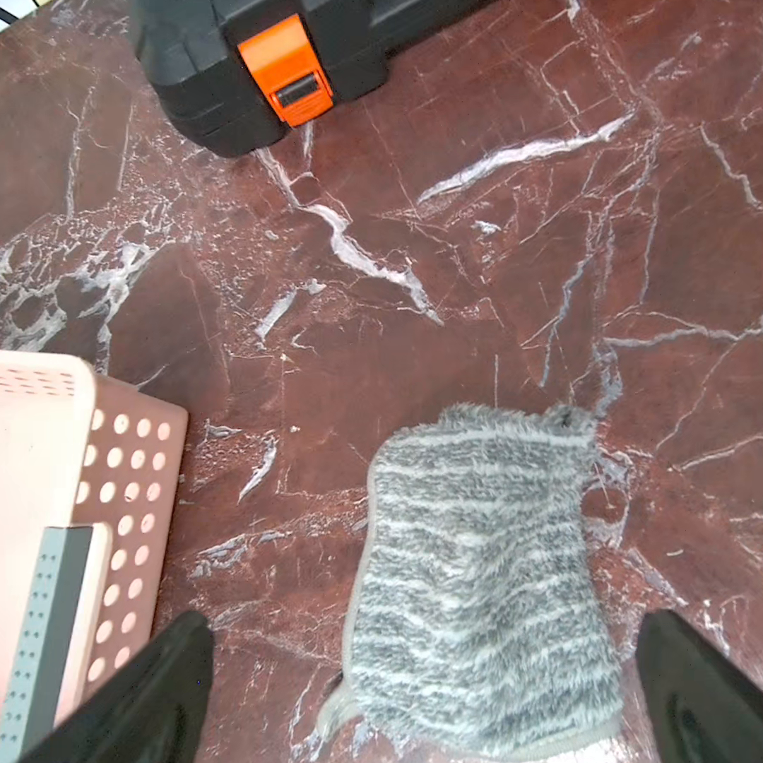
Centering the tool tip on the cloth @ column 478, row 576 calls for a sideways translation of 0.8 in right.
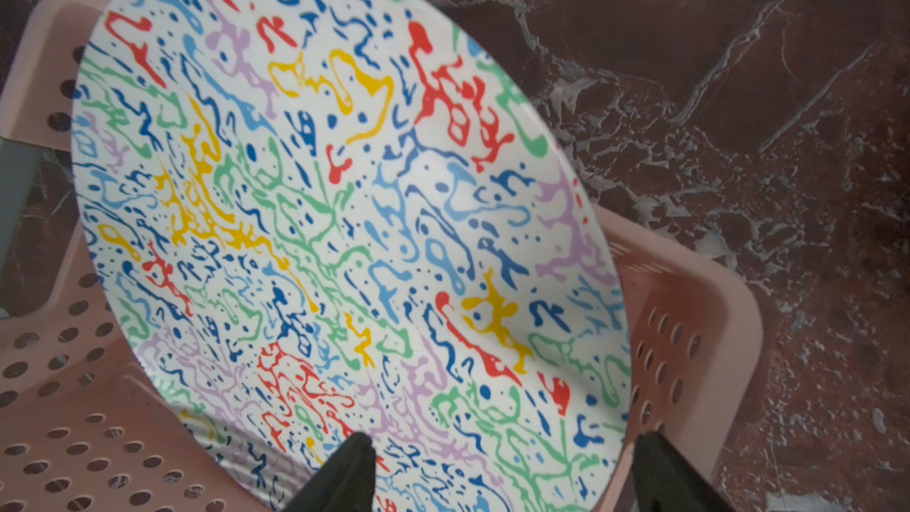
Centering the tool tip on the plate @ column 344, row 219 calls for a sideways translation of 2.3 in left.
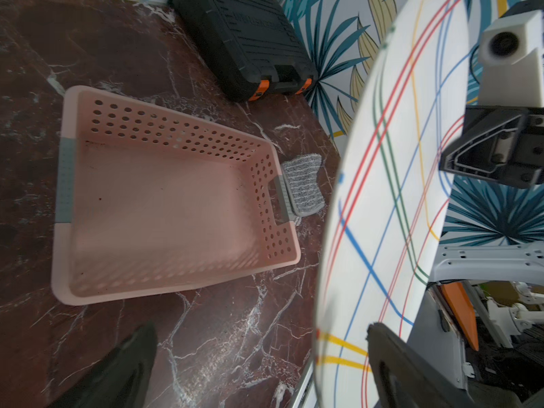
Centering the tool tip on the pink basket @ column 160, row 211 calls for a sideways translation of 5.7 in left.
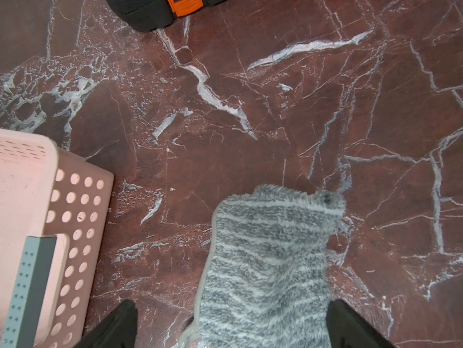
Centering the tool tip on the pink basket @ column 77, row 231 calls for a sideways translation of 5.3 in left.
